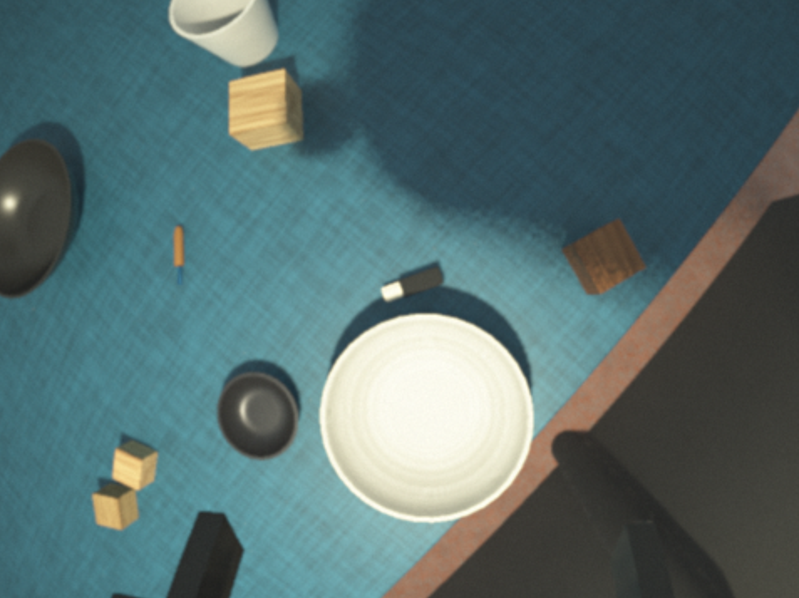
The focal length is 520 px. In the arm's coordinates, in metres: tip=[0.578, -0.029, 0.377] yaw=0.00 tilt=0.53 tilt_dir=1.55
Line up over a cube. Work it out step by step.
Cube: at (265, 109)
Where the gripper would land: (446, 370)
Gap right in the picture ~ -0.146 m
Gap up in the picture ~ 0.217 m
Picture right, in the arm's axes = (cos(yaw), sin(yaw)) = (cos(0.00), sin(0.00)) = (1.000, 0.000)
Picture up, in the arm's axes = (-sin(yaw), cos(yaw)) = (0.000, 1.000)
Move = gap right * picture right + gap up * picture up = -0.146 * (1.000, 0.000) + 0.217 * (0.000, 1.000) = (-0.146, 0.217) m
Goal = tip + move = (0.578, -0.029) + (-0.146, 0.217) = (0.432, 0.188) m
Length of the move = sqrt((-0.146)**2 + 0.217**2) = 0.262 m
Lined up to begin with (within 0.02 m)? 0.262 >= 0.02, so no
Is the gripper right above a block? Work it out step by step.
Block: at (603, 258)
Where the gripper would land: (446, 370)
Gap right in the picture ~ 0.121 m
Gap up in the picture ~ 0.093 m
Picture right, in the arm's axes = (cos(yaw), sin(yaw)) = (cos(0.00), sin(0.00)) = (1.000, 0.000)
Picture up, in the arm's axes = (-sin(yaw), cos(yaw)) = (0.000, 1.000)
Move = gap right * picture right + gap up * picture up = 0.121 * (1.000, 0.000) + 0.093 * (0.000, 1.000) = (0.121, 0.093) m
Goal = tip + move = (0.578, -0.029) + (0.121, 0.093) = (0.699, 0.064) m
Length of the move = sqrt(0.121**2 + 0.093**2) = 0.153 m
Lined up (within 0.02 m)? 0.153 >= 0.02, so no
